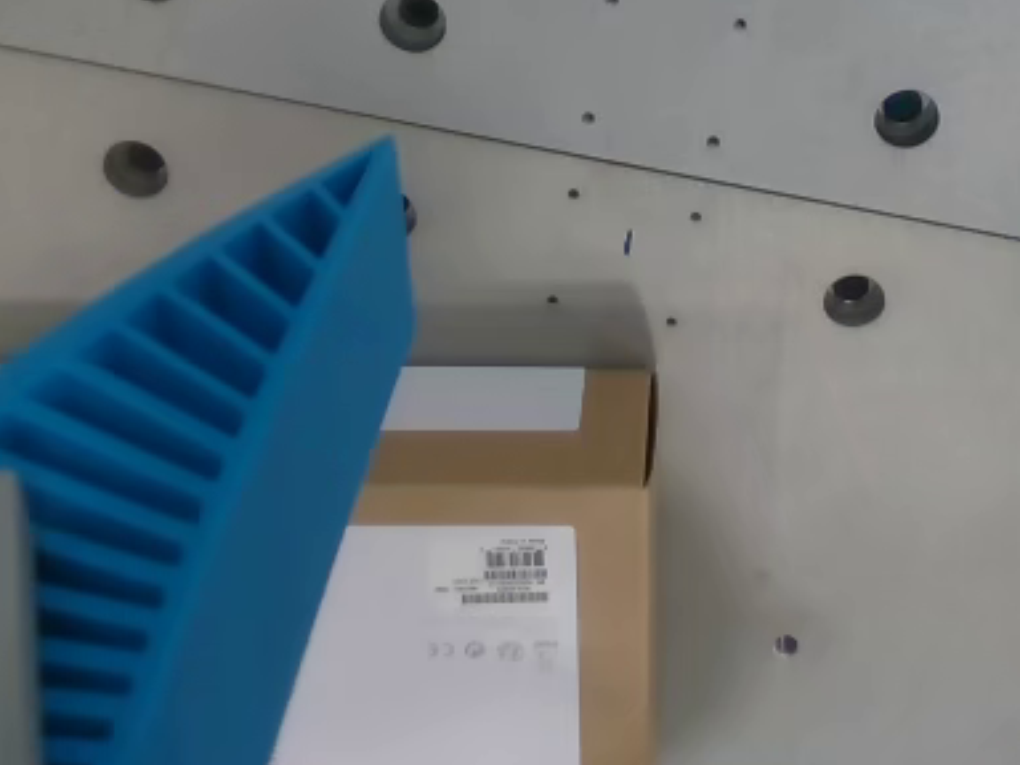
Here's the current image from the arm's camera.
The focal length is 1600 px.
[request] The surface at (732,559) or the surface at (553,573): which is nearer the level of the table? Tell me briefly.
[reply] Of the surface at (732,559) and the surface at (553,573), the surface at (732,559) is lower.
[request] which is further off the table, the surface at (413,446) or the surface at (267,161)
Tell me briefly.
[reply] Of the surface at (413,446) and the surface at (267,161), the surface at (413,446) is higher.
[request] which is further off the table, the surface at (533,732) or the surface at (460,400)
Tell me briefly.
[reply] Of the surface at (533,732) and the surface at (460,400), the surface at (533,732) is higher.
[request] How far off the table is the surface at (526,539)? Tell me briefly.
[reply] The surface at (526,539) is 6.2cm above the table.
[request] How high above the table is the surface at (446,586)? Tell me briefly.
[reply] The surface at (446,586) is 6.2cm above the table.
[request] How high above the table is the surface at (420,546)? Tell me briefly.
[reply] Measured up from the table, the surface at (420,546) is at 6.2cm.
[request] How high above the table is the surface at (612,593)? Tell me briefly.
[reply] The surface at (612,593) is 6.2cm above the table.
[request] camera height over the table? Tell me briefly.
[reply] The camera is 41.6cm above the table.
